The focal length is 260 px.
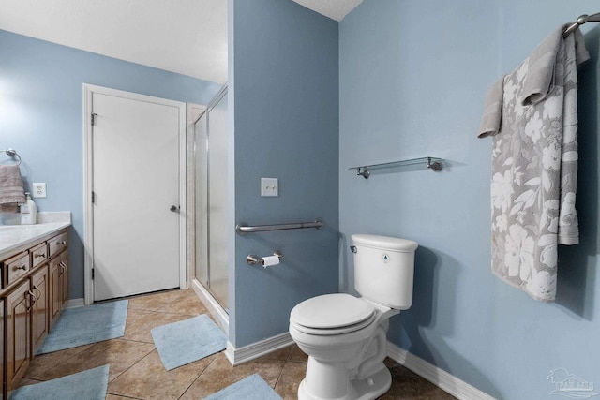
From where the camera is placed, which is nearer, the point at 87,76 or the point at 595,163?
the point at 595,163

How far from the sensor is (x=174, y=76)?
270 cm

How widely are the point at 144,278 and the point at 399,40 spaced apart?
9.63ft

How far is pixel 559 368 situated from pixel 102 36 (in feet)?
11.3

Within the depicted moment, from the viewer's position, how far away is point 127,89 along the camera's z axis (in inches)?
97.9

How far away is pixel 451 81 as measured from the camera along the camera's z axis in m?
1.29

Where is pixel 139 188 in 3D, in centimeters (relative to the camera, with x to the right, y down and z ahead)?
(-156, -11, 251)

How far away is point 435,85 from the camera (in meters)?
1.36

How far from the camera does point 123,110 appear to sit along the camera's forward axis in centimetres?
244

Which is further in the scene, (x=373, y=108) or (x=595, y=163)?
(x=373, y=108)

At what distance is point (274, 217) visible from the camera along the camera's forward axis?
1.67 metres

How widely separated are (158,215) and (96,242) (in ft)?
1.81

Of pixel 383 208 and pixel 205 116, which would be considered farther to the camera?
pixel 205 116

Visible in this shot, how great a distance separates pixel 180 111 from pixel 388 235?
7.88ft

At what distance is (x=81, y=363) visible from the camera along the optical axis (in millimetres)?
1521

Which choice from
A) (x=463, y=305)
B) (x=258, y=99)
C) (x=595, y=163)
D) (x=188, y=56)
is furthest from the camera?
(x=188, y=56)

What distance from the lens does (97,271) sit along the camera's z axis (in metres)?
2.38

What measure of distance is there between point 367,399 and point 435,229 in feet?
2.98

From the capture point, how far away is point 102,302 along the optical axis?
94.3 inches

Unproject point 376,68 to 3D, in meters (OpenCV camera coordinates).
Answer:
(0.49, -0.85, 1.66)

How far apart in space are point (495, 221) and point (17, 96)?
11.1 feet

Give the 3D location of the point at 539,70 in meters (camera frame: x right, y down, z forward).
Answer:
(0.76, -0.41, 0.82)

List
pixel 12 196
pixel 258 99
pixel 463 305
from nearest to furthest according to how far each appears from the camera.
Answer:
pixel 463 305, pixel 258 99, pixel 12 196
